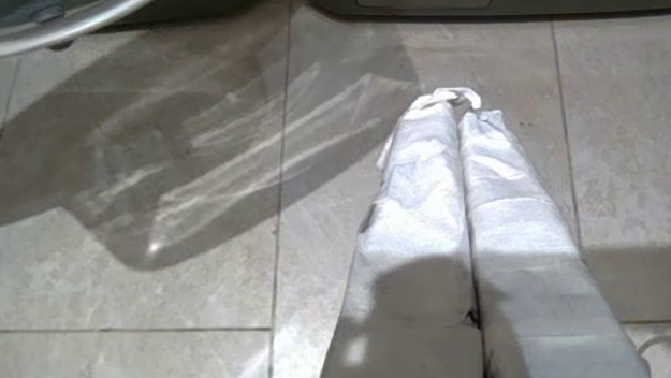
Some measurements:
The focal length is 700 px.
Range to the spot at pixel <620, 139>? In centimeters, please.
78.2 cm
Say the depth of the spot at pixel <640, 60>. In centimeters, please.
82.0 cm
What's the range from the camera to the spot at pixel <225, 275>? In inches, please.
29.8 in
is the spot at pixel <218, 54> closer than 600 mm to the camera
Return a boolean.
false
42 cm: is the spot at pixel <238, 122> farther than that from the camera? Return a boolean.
true
